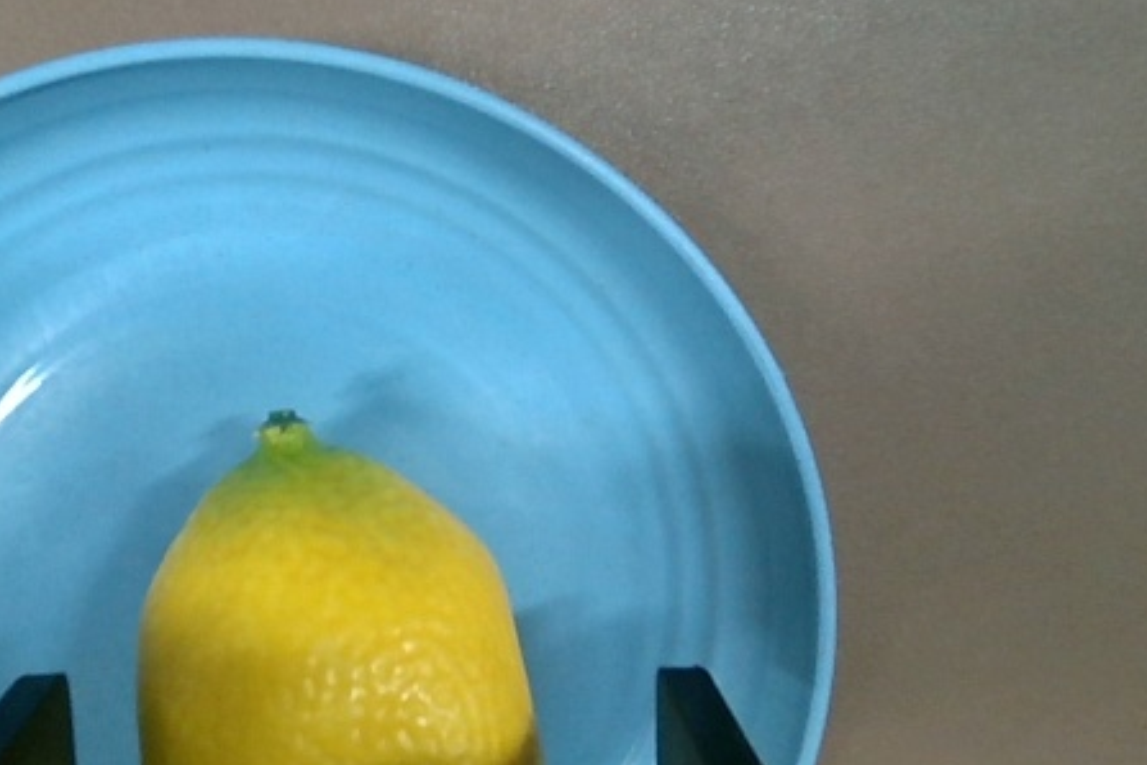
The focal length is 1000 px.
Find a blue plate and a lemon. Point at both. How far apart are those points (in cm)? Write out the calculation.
Blue plate: pixel (119, 319), depth ≈ 16.5 cm
Lemon: pixel (337, 704), depth ≈ 12.4 cm
Gap across the image ≈ 6.3 cm
Depth gap = 16.5 - 12.4 = 4.1 cm
Total distance = sqrt(gap across the image^2 + depth gap^2) = sqrt(6.3^2 + 4.1^2) = 7.5 cm
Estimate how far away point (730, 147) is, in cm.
18.0
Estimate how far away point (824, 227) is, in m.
0.183
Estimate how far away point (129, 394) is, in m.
0.167
